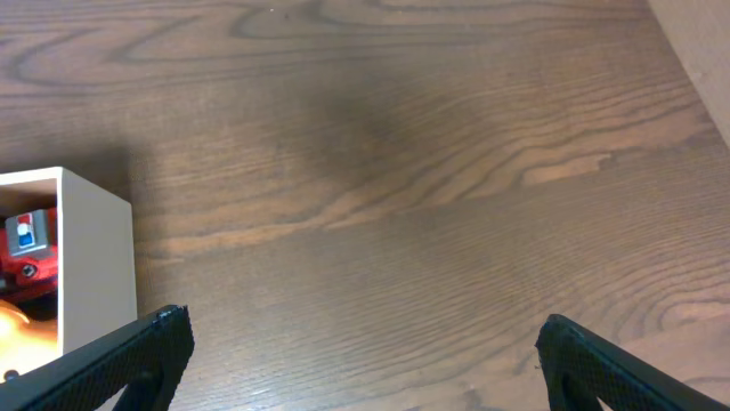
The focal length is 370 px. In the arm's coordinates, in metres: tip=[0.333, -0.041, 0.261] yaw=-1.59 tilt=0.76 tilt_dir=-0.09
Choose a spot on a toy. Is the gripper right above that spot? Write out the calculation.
Toy: pixel (29, 246)
Going straight down, the gripper lands at: (342, 332)
Offset right in the image ≈ -0.234 m
Offset up in the image ≈ 0.058 m
Image right, in the arm's axes = (cos(yaw), sin(yaw)) = (cos(-1.59), sin(-1.59)) = (-0.019, -1.000)
Image up, in the arm's axes = (-sin(yaw), cos(yaw)) = (1.000, -0.019)
Move = offset right × image right + offset up × image up = -0.234 × (-0.019, -1.000) + 0.058 × (1.000, -0.019) = (0.062, 0.233) m
Goal = tip + move = (0.333, -0.041) + (0.062, 0.233) = (0.395, 0.192) m
Distance to move = √(0.062² + 0.233²) = 0.241 m
Lined up (within 0.02 m)? 0.241 ≥ 0.02, so no
